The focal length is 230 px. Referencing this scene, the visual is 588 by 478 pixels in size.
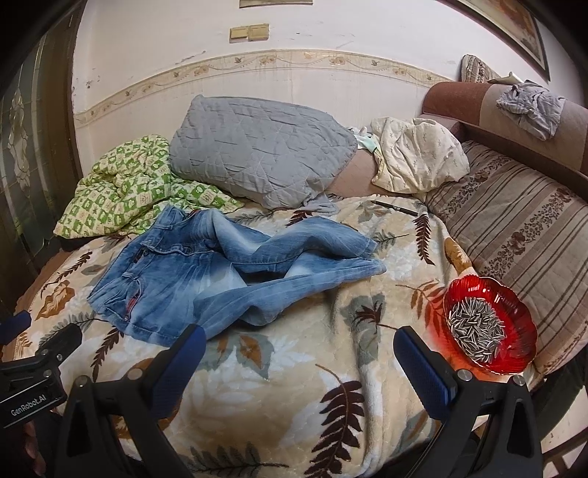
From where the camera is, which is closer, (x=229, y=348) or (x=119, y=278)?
(x=229, y=348)

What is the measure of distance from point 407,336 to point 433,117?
102.9 centimetres

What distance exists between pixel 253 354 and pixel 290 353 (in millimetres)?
50

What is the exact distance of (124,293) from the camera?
0.321 metres

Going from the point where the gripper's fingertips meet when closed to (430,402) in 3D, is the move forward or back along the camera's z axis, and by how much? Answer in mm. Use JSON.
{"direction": "back", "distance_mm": 66}

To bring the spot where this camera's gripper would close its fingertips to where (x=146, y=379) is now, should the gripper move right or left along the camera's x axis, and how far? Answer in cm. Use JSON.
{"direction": "left", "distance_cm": 5.6}

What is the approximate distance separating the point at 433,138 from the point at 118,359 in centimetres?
94.9

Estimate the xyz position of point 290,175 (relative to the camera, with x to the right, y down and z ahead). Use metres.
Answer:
(-0.018, -0.218, 0.566)

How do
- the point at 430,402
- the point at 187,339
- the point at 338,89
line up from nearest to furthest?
the point at 430,402 < the point at 187,339 < the point at 338,89

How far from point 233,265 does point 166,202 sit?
0.397 meters

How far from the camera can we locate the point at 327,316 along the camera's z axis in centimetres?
32.4

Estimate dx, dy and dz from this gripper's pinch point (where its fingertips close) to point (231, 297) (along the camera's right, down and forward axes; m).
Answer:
(-0.078, 0.008, 0.124)

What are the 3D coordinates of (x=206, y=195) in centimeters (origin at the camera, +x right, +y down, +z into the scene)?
(-26.7, -18.7, 60.7)

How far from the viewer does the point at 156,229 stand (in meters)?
0.464

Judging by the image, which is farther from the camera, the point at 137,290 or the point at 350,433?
the point at 137,290

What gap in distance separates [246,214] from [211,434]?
1.756 ft

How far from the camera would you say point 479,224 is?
1.395 feet

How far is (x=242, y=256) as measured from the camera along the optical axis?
354 mm

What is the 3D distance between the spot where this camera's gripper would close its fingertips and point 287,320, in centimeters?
20.3

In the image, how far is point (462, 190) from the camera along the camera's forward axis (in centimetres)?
51.5

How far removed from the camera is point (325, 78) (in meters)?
0.733

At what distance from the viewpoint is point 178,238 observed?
1.548 ft

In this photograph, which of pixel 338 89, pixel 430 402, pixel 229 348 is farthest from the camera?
pixel 338 89

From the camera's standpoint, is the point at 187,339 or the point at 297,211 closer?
the point at 187,339

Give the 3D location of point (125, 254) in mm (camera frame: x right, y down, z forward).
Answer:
(-385, -10, 400)

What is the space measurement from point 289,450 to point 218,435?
0.080m

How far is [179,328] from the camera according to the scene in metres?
0.292
